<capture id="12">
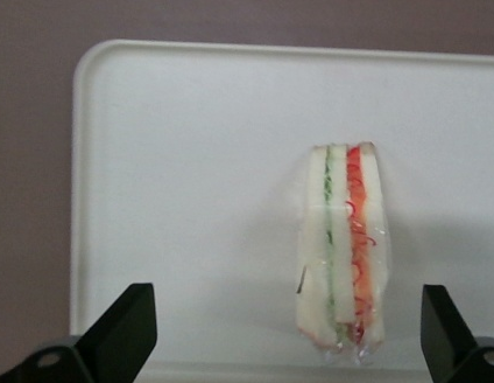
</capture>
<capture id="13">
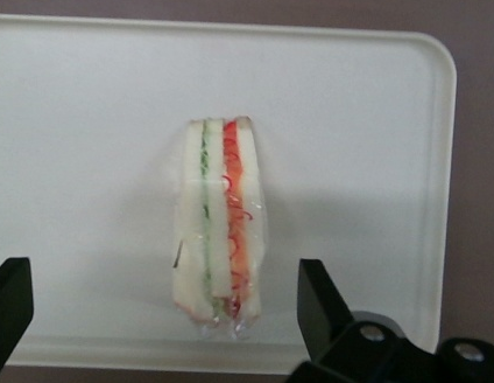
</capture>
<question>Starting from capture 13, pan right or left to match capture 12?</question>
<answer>left</answer>
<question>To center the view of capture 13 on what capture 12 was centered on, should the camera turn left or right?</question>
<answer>left</answer>
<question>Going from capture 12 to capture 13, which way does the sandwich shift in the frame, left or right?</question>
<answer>left</answer>
